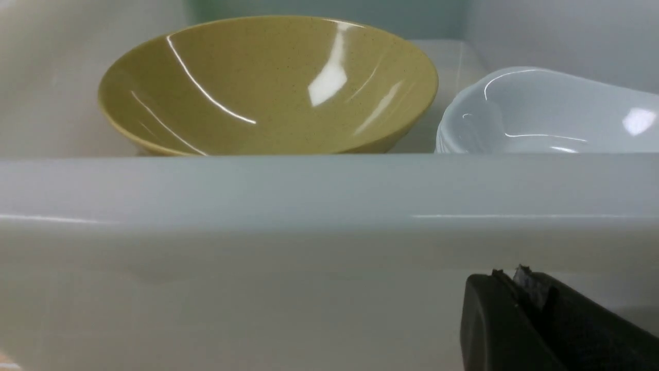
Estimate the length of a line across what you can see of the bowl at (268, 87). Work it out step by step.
Real span ≈ 21.7 cm
Edge pixels: (98, 87), (438, 83)
Span in pixels = √((438 − 98)² + (87 − 83)²) = 340 px
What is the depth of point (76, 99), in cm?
30.0
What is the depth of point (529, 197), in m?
0.124
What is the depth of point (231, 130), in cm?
38.0
